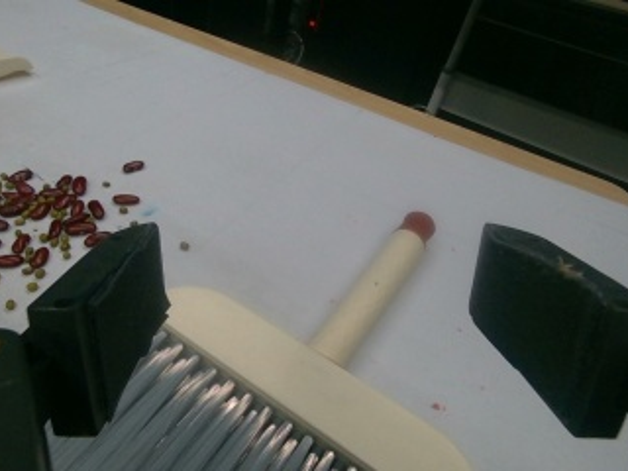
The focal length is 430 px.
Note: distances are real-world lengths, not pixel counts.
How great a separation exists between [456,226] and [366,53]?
161.8 centimetres

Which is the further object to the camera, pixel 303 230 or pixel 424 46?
pixel 424 46

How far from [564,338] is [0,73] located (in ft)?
1.473

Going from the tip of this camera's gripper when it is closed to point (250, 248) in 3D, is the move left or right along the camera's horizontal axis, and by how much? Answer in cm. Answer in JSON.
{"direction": "left", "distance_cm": 4.1}

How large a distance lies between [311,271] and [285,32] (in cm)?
178.8

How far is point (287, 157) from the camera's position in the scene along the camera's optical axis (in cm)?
35.2

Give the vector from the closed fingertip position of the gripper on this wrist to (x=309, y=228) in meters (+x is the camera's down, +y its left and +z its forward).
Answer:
(-0.013, 0.004, 0.177)

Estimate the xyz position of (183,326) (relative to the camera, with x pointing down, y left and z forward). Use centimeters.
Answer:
(4.1, 5.9, 18.7)

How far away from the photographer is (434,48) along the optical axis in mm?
1584

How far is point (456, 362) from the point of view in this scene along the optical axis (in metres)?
0.233

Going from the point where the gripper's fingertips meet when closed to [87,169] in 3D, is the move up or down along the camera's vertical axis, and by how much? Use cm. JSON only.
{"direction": "up", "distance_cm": 5.5}

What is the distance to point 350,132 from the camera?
0.408 metres

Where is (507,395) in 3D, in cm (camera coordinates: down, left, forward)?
(8.2, -9.8, 22.4)

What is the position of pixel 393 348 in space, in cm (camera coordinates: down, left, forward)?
(6.0, -4.2, 23.1)

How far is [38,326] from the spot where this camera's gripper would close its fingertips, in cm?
6.7

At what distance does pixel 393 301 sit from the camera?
255mm

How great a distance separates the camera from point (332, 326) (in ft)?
0.741

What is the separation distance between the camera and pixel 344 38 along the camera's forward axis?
1.786 meters

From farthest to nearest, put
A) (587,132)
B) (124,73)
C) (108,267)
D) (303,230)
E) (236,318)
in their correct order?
1. (587,132)
2. (124,73)
3. (303,230)
4. (236,318)
5. (108,267)

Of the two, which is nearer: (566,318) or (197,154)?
(566,318)

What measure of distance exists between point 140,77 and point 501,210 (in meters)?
0.356

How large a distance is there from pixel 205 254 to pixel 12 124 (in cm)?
20.2

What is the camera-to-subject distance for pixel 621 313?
0.219 feet

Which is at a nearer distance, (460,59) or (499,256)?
(499,256)

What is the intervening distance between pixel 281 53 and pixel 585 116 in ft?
3.880

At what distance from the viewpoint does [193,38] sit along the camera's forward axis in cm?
54.6

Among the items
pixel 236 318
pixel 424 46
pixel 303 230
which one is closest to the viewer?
pixel 236 318
